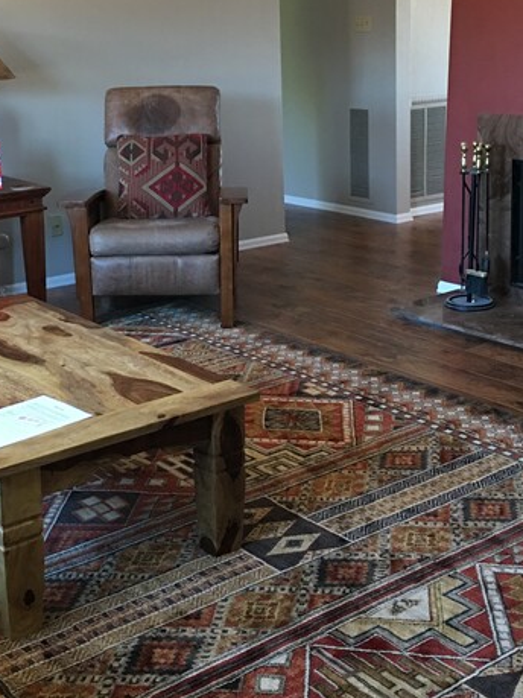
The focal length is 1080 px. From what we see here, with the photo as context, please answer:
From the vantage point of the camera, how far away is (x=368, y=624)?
2469 millimetres

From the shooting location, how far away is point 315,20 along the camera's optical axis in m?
7.01

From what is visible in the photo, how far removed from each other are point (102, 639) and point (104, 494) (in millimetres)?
766

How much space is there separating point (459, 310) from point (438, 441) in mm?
1470

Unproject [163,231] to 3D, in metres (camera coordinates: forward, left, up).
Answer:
(4.68, 0.43, 0.51)

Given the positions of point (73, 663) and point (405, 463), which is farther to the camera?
point (405, 463)

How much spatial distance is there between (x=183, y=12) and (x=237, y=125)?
0.72 m

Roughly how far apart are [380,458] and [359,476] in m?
0.15

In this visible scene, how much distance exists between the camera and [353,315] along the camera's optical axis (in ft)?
16.0

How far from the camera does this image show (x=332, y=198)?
7.34 meters

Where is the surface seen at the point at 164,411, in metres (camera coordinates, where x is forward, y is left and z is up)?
(2.58, 0.23, -0.15)

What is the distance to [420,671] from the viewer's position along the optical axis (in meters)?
2.30

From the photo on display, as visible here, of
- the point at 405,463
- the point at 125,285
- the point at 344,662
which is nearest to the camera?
the point at 344,662

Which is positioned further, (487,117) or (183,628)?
(487,117)

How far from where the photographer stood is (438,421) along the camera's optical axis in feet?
11.9

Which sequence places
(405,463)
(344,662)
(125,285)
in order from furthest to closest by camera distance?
(125,285) → (405,463) → (344,662)

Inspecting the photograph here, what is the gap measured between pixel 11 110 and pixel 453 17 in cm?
215

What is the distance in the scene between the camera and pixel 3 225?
5.26 m

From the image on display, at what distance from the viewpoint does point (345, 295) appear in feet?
17.1

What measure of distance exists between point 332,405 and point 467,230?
63.1 inches

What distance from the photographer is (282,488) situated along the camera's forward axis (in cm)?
316

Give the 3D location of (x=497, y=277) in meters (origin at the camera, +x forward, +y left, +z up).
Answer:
(5.01, -1.09, 0.33)
